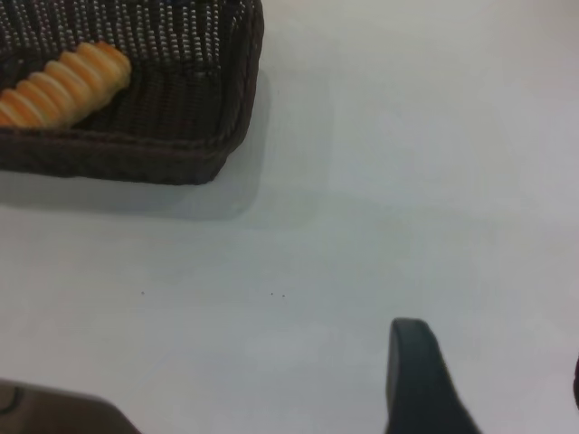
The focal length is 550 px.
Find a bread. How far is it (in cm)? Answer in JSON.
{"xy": [77, 83], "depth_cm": 51.2}
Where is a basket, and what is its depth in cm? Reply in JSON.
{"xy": [169, 130], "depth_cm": 53.9}
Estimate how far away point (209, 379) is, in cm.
42.2
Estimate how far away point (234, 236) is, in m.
0.48
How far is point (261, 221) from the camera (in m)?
0.49
